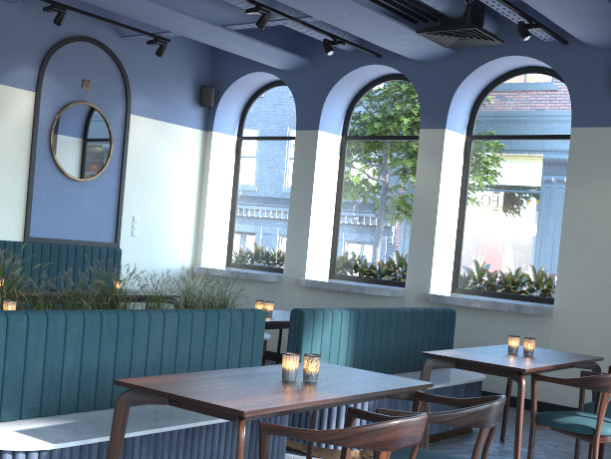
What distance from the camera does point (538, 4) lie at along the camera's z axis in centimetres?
705

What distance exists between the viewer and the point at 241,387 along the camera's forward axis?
3633 millimetres

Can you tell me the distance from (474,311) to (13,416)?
573 centimetres

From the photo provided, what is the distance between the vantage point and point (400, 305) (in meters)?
9.32

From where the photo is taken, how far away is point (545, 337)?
330 inches

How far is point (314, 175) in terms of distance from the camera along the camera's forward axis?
1008 cm

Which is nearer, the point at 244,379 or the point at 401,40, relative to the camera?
the point at 244,379

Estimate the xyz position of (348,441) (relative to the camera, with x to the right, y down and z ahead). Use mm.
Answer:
(149, 735, 3046)

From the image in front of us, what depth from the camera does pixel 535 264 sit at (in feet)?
29.6

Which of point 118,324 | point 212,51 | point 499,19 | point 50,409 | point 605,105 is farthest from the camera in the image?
point 212,51

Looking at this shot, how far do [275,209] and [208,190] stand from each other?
0.87 m

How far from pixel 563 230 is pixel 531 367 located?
3301mm

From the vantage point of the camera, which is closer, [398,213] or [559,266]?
[559,266]

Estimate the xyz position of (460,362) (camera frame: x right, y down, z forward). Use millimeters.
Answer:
(991, 850, 5648)

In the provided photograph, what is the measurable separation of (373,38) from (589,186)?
7.99 ft

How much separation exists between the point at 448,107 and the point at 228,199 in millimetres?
3395

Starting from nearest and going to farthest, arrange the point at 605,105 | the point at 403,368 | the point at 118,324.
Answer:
the point at 118,324
the point at 403,368
the point at 605,105

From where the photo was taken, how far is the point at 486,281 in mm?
9301

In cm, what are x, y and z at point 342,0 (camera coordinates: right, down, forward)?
(31, -191, 752)

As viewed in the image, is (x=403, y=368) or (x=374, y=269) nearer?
(x=403, y=368)

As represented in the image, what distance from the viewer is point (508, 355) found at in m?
5.92

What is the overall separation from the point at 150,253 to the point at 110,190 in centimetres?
98

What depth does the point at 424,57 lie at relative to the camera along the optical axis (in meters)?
9.15
